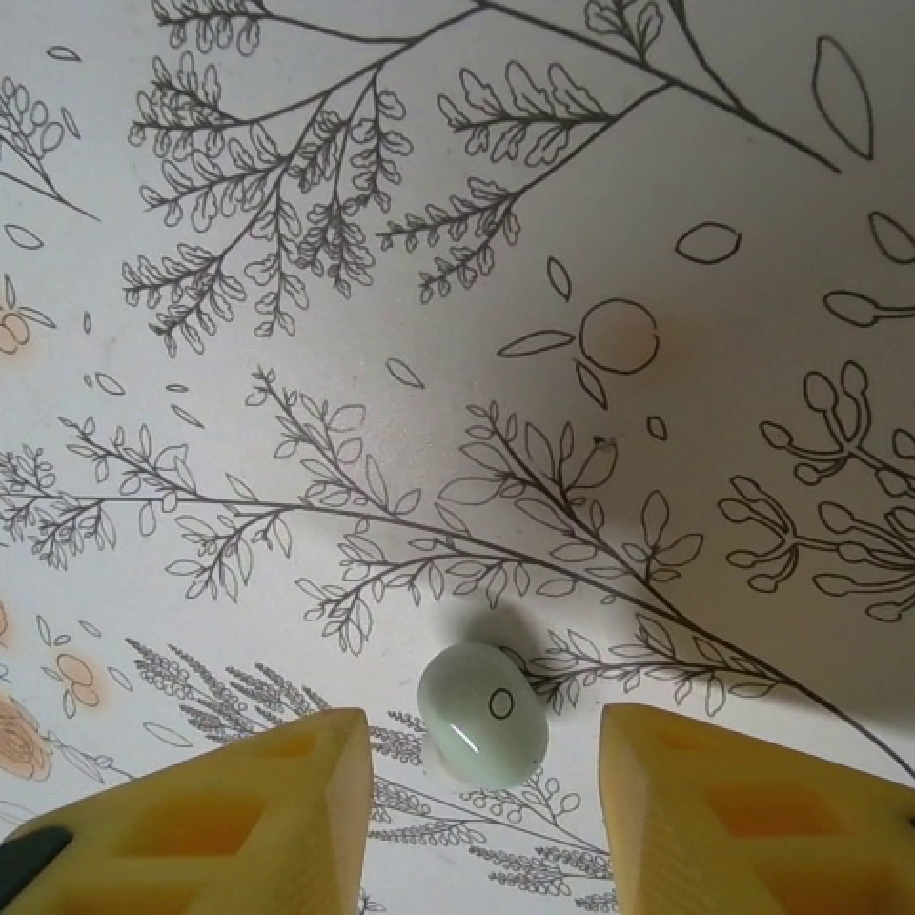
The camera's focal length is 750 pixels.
<question>How much more forward travel do the fingers need to be level with the loose earbud in cm?</question>
<answer>0.6</answer>
